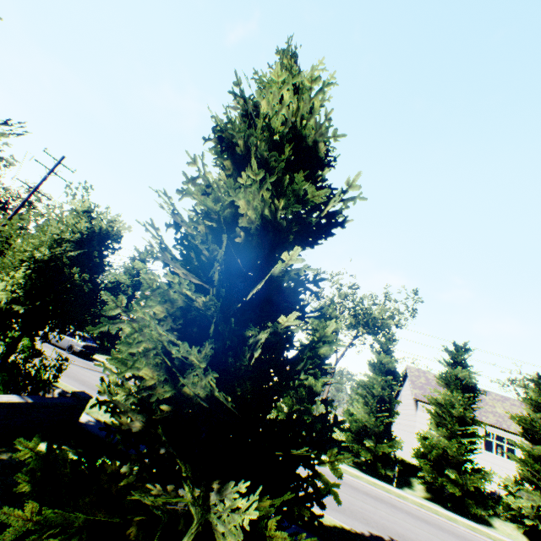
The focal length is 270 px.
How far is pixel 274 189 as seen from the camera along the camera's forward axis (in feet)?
14.7

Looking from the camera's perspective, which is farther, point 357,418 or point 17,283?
point 357,418

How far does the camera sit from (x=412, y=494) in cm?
1880

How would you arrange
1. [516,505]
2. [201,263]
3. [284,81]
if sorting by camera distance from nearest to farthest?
[201,263] → [284,81] → [516,505]

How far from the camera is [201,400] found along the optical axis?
3.53 metres

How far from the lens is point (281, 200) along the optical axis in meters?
4.09

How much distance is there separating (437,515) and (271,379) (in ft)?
61.8

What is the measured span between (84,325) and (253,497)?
8.46 meters

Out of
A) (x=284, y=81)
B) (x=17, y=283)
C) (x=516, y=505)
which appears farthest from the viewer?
(x=516, y=505)

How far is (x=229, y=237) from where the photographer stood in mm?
5055

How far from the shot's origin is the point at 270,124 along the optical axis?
5.15 m

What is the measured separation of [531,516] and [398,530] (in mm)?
14256

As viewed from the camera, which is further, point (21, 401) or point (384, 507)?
point (384, 507)

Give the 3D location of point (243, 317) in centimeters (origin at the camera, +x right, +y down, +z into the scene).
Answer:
(-48, 83, 476)

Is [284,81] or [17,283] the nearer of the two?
[284,81]

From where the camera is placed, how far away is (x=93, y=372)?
1786 centimetres

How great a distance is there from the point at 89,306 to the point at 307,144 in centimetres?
787

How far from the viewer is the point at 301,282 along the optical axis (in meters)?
5.33

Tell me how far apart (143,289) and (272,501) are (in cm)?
369

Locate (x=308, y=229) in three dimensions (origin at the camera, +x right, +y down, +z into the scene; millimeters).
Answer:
(805, -858, 5660)

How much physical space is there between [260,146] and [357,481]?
19.3 m

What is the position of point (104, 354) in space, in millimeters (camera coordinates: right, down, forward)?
(-16743, 8478, 27266)

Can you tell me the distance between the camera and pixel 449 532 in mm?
13008
